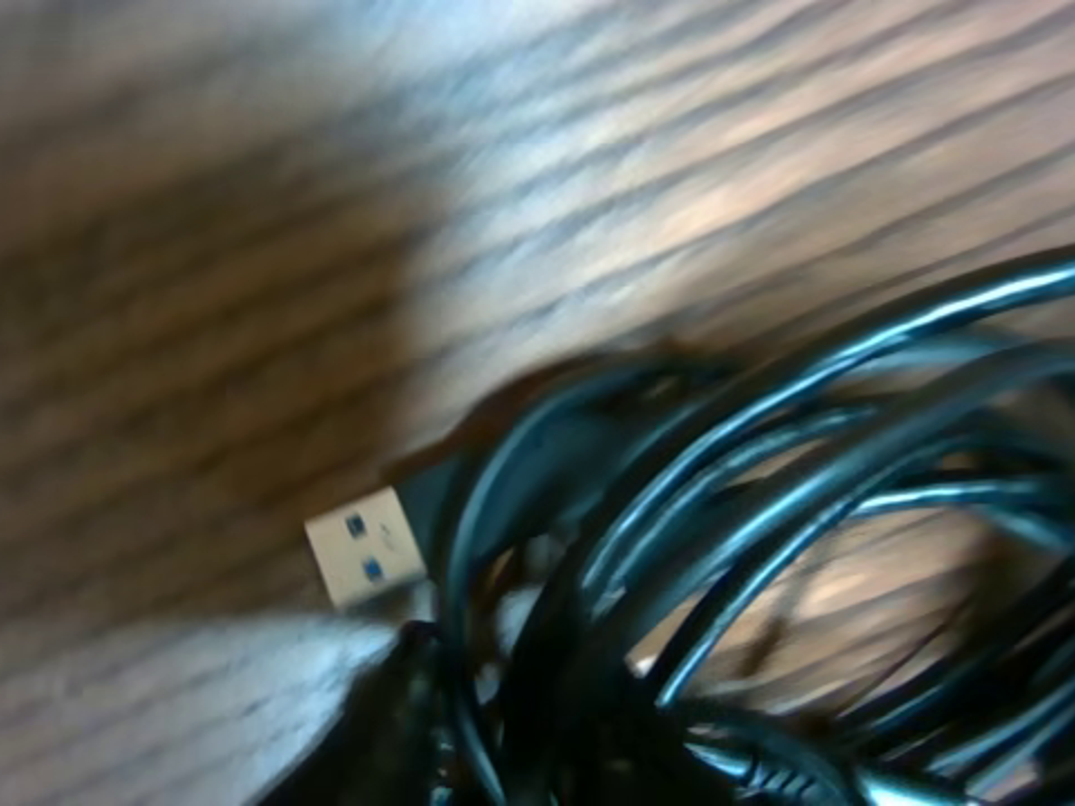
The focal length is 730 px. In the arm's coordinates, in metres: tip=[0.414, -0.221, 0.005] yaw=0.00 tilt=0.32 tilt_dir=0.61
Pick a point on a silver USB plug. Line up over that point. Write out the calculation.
Silver USB plug: at (366, 554)
Going straight down, the gripper lands at: (507, 661)
Gap right in the image ≈ -0.016 m
Gap up in the image ≈ 0.012 m
Image right, in the arm's axes = (cos(yaw), sin(yaw)) = (cos(0.00), sin(0.00)) = (1.000, 0.000)
Image up, in the arm's axes = (-sin(yaw), cos(yaw)) = (0.000, 1.000)
Move = gap right · image right + gap up · image up = -0.016 · (1.000, 0.000) + 0.012 · (0.000, 1.000) = (-0.016, 0.012) m
Goal = tip + move = (0.414, -0.221) + (-0.016, 0.012) = (0.398, -0.209) m
Length of the move = √((-0.016)² + 0.012²) = 0.02000 m
Already lined up (within 0.02 m)? 0.02000 ≥ 0.02, so no
